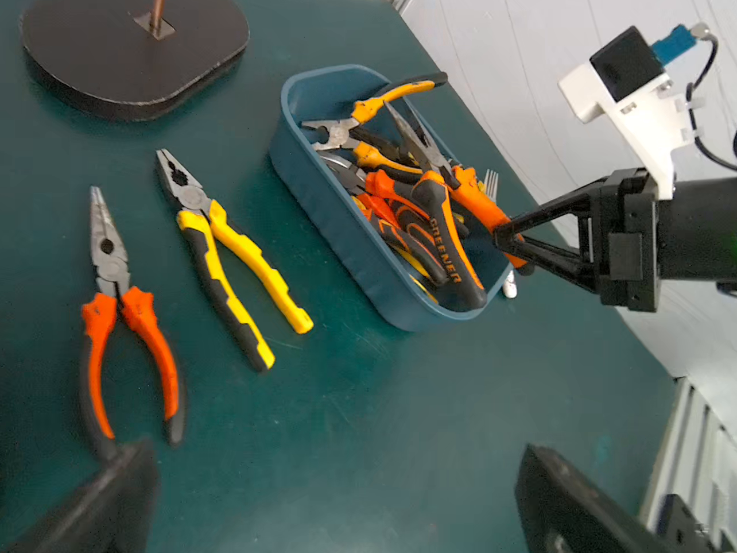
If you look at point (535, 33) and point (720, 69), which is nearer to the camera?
point (720, 69)

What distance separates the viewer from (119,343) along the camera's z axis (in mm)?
228

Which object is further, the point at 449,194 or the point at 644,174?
the point at 449,194

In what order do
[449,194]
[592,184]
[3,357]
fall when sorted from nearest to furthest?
[3,357]
[592,184]
[449,194]

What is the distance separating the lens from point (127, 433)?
214 millimetres

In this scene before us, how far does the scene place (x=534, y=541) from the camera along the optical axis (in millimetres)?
96

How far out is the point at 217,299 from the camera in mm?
261

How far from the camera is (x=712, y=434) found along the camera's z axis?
570 millimetres

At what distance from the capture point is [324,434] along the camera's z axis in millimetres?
275

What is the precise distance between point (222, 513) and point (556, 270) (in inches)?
10.47

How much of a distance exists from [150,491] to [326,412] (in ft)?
0.641

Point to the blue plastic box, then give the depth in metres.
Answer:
[331, 210], 0.312 metres

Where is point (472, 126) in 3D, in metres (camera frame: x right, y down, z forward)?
(0.157, -0.218, 0.597)

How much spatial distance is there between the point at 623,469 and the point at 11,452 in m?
0.519

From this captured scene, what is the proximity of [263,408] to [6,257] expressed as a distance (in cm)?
17.8

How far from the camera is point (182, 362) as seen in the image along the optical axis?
244 mm

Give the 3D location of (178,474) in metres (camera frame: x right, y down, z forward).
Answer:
(-0.109, 0.105, 0.219)

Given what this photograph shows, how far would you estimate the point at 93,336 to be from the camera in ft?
0.682
